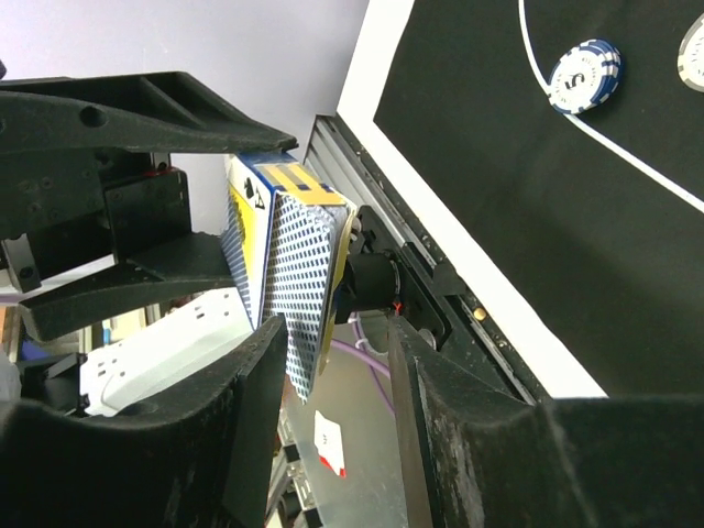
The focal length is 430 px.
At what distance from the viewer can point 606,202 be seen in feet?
0.895

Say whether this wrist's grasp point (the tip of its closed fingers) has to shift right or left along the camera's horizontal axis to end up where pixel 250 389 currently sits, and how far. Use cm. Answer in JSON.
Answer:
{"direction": "left", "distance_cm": 1.8}

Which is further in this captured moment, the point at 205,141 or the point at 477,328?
the point at 477,328

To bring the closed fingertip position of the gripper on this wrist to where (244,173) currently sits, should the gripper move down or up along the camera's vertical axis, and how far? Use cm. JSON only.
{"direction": "up", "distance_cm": 5.8}

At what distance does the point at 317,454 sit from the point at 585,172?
60.7 centimetres

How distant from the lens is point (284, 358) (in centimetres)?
14.5

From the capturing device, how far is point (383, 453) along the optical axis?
0.528 metres

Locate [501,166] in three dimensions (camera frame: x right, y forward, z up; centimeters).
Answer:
(11.7, 34.6, 8.0)

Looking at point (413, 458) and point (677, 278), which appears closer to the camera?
point (413, 458)

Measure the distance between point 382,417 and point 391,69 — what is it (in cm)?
40.3

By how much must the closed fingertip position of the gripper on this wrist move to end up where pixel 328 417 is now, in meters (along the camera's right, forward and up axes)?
(-0.035, 0.517, -0.214)

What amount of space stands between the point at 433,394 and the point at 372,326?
1.513ft

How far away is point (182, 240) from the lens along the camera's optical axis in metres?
0.248

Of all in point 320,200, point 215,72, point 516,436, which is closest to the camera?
point 516,436

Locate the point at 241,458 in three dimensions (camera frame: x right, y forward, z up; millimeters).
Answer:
(-24, 89, -40)

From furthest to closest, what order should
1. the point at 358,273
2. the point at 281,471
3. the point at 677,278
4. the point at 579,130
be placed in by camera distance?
the point at 281,471 > the point at 358,273 > the point at 579,130 > the point at 677,278

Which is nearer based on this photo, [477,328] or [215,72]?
[477,328]

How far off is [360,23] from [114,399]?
0.523 m

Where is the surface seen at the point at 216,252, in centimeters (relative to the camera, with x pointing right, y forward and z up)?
(-7.7, 23.9, 0.8)

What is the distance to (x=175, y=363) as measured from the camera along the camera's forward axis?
39.7 cm

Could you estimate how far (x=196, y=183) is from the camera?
2.093 feet

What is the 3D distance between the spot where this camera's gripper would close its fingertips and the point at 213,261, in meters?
0.109

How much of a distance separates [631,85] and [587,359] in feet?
0.574

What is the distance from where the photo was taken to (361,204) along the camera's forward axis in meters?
0.544

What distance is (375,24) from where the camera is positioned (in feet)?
1.605

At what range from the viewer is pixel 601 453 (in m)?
0.031

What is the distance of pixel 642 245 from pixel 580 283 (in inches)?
1.89
